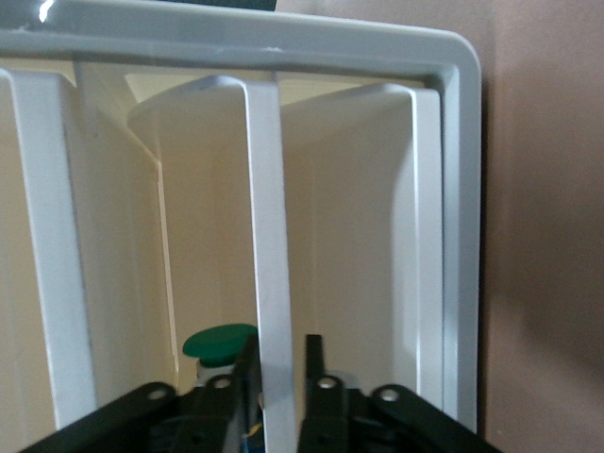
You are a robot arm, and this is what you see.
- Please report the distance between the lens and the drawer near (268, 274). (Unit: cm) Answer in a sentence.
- The camera is 13.2 centimetres from the drawer near (268, 274).
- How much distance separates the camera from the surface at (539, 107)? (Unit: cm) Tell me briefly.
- 12.5 centimetres, roughly.
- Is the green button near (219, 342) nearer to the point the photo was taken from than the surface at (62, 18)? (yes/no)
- No.
